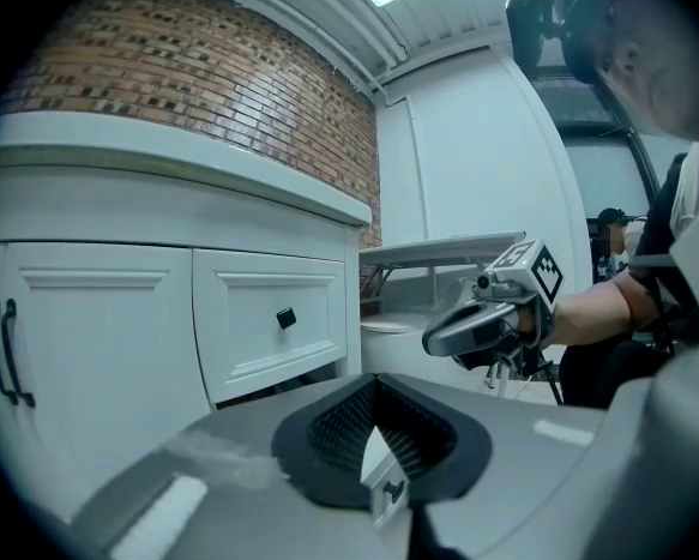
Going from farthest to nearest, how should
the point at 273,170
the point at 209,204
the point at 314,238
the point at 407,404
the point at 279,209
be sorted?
the point at 314,238 > the point at 279,209 > the point at 273,170 > the point at 209,204 > the point at 407,404

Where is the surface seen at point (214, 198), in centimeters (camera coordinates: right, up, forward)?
(-20.1, 11.8, 22.3)

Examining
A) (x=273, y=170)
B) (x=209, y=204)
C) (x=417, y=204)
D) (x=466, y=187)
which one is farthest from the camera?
(x=417, y=204)

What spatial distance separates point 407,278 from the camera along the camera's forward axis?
1181 millimetres

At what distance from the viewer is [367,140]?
126.4cm

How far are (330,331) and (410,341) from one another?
384 millimetres

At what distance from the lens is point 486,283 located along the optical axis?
0.652 feet

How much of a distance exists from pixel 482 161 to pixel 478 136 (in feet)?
0.723

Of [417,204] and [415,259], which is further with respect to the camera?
[417,204]

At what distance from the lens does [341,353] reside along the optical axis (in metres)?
0.406

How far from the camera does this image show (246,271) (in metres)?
0.261

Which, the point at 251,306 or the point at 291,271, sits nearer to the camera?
the point at 251,306

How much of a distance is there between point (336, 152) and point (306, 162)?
28.4cm

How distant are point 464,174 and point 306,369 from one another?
136.1cm

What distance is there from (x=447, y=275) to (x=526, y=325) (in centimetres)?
97.7

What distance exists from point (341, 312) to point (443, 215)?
1.027m

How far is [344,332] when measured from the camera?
420 mm

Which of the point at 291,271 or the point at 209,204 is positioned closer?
the point at 209,204

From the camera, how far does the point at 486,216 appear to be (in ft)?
2.918

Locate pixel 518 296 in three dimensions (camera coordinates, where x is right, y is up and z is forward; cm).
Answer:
(18.7, -1.9, 15.2)

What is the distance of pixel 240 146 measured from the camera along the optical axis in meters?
0.616

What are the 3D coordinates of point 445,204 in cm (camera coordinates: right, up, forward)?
(62.5, 50.2, 104.2)

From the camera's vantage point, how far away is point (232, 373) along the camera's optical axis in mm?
237
